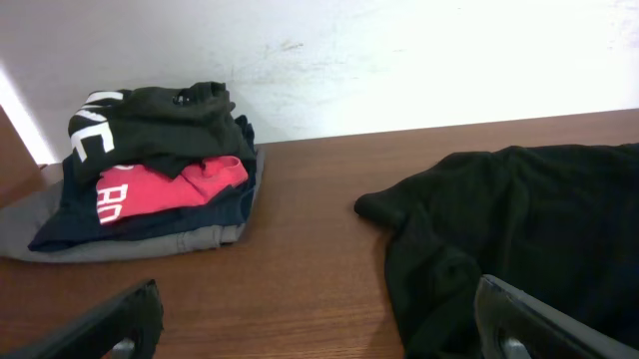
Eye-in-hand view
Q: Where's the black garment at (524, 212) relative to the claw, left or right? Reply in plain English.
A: The side of the gripper that the black garment at (524, 212) is on is the right.
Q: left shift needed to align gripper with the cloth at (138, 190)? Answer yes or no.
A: Yes
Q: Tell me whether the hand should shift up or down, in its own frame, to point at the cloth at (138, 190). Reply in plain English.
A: In the gripper frame, the vertical direction toward the cloth at (138, 190) is down.
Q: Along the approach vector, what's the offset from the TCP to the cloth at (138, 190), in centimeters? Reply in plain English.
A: Only counting the approach direction, the cloth at (138, 190) is forward of the fingertip plane by 25 cm.
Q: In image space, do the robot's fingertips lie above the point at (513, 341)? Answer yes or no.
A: Yes.
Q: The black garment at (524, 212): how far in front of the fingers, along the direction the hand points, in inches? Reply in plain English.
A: Projected onto the approach axis, the distance from the fingertips to the black garment at (524, 212) comes to 9 in.
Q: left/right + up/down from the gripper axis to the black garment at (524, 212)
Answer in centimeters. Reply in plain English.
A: The in-plane displacement from the gripper axis to the black garment at (524, 212) amounts to 22 cm right and 12 cm down.
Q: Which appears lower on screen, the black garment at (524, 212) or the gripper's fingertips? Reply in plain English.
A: The gripper's fingertips are lower in the 2D image.
